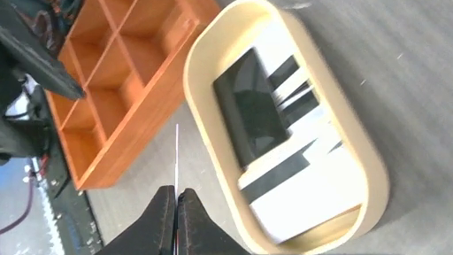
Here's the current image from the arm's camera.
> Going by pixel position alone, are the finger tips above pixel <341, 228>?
Yes.
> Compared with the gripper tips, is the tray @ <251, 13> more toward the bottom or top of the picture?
The tray @ <251, 13> is nearer the top of the picture than the gripper tips.
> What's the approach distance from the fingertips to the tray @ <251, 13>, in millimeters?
193mm.
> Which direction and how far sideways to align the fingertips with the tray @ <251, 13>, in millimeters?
58mm to the right to line up with the tray @ <251, 13>.
